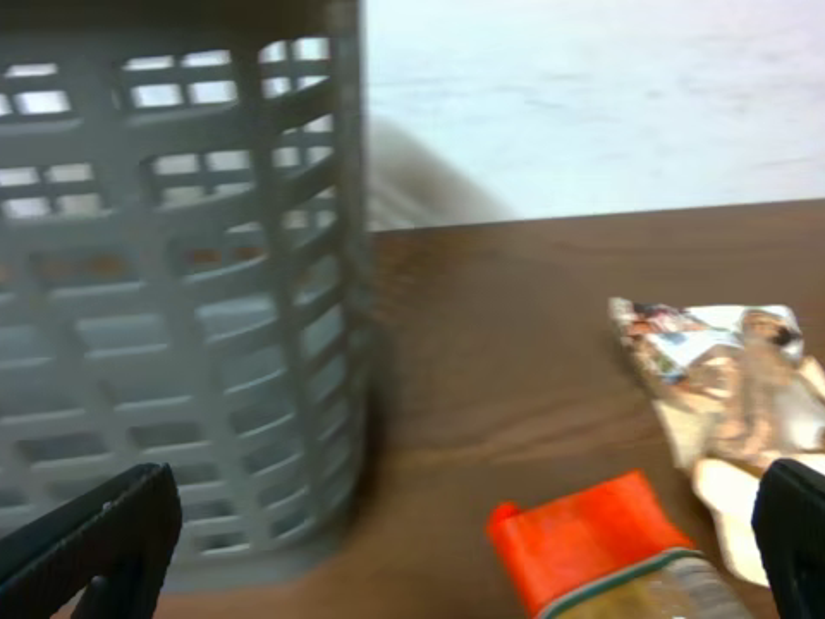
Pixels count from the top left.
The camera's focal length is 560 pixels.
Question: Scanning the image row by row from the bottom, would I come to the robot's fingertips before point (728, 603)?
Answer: No.

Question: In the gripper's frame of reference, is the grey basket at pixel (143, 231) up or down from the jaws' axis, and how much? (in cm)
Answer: Go 2.9 cm up.

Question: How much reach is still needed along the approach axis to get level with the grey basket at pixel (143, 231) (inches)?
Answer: Close to 2.7 in.

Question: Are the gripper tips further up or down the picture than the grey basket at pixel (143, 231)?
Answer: In the picture, the gripper tips appear further down.

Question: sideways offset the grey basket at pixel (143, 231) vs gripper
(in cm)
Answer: From here, 8.5 cm to the left.

